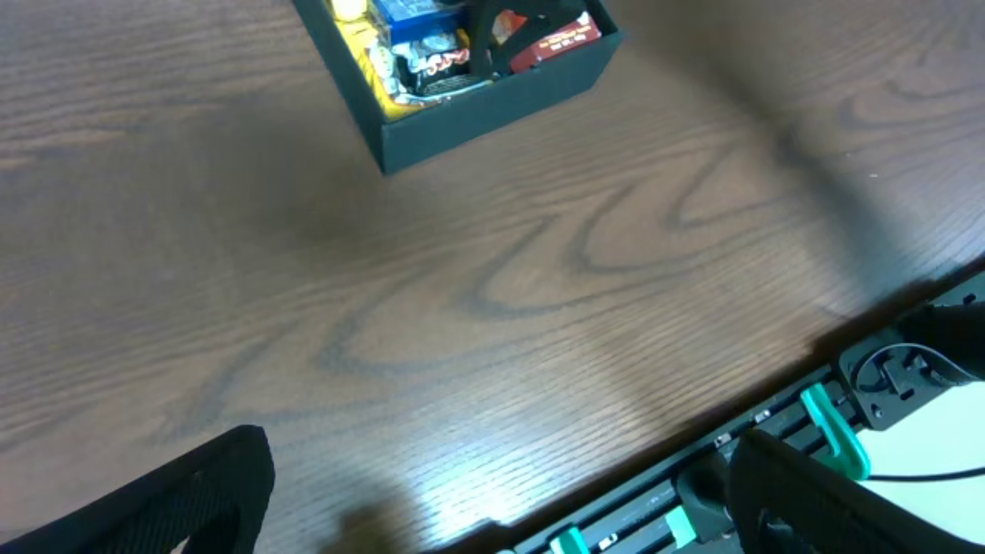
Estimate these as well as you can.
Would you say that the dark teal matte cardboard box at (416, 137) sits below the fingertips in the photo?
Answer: no
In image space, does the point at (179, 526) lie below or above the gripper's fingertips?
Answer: below
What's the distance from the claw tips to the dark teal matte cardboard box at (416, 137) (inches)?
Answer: 12
